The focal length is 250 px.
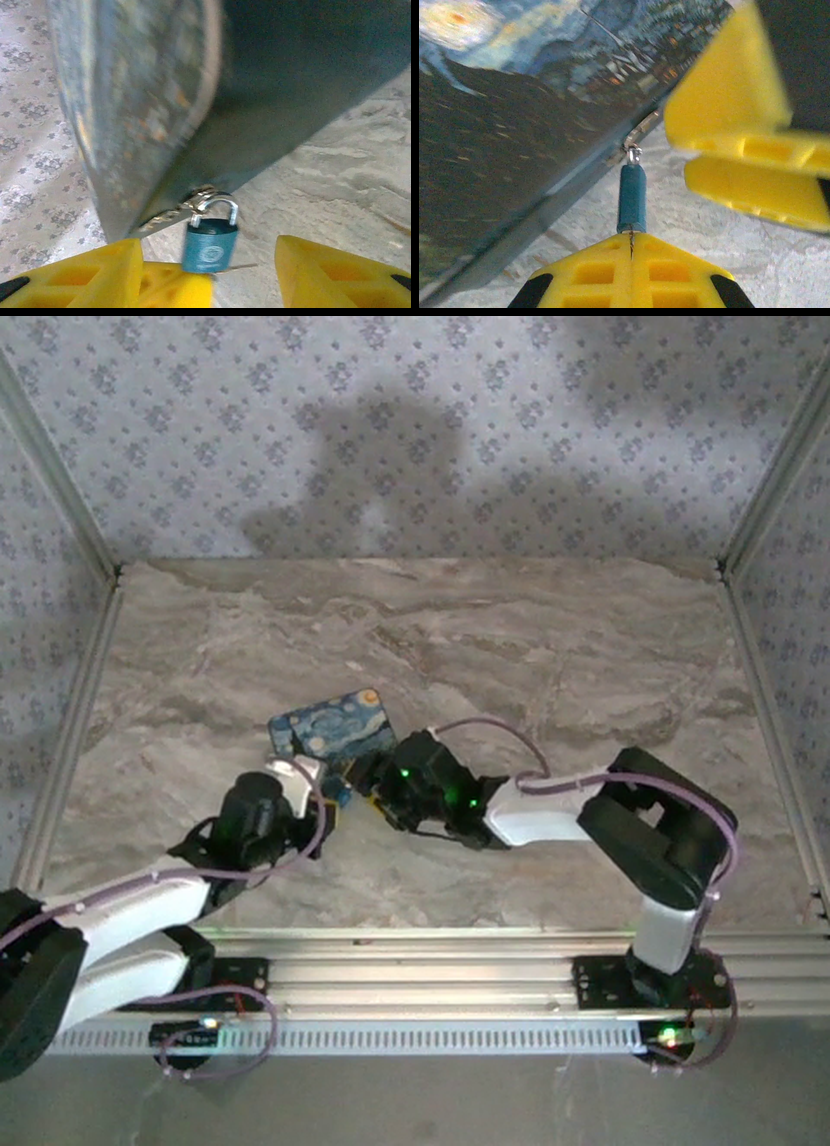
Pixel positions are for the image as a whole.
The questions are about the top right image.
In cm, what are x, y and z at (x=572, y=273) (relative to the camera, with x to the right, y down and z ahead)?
(-1.3, 3.1, 6.6)

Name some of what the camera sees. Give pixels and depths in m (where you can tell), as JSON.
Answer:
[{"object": "edge-on padlock", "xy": [631, 195], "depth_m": 0.101}, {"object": "printed case", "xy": [514, 96]}]

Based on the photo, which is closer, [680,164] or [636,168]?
[636,168]

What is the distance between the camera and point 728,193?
102 millimetres

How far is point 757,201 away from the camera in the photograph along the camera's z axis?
0.096 m

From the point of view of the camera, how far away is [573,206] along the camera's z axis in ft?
0.447

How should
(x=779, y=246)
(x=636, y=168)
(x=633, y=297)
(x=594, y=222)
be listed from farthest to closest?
(x=779, y=246) → (x=594, y=222) → (x=636, y=168) → (x=633, y=297)

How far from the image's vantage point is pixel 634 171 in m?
0.109

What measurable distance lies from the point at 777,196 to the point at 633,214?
0.177 feet

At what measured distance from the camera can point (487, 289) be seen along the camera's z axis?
0.111 m

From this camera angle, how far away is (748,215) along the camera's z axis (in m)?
0.164

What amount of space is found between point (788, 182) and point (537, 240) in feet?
0.373

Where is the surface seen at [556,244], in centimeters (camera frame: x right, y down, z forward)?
(-3.3, 4.5, 12.6)

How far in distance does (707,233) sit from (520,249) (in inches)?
4.14

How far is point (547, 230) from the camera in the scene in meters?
0.127

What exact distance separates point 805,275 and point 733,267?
0.053 meters

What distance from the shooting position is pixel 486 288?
11.1 cm

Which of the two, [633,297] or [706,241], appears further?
[706,241]
